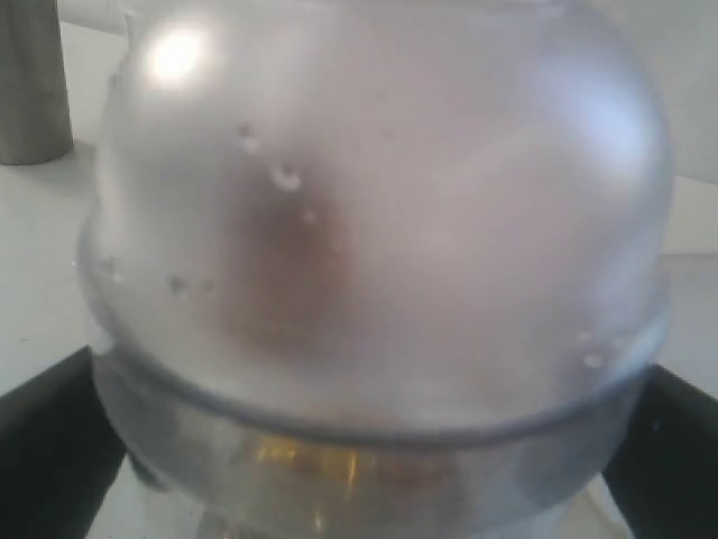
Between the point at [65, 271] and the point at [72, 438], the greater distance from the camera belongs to the point at [65, 271].
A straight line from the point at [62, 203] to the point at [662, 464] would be 0.364 meters long.
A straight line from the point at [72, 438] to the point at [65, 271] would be 0.242 meters long.
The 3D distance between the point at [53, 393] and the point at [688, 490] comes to 0.104 meters.
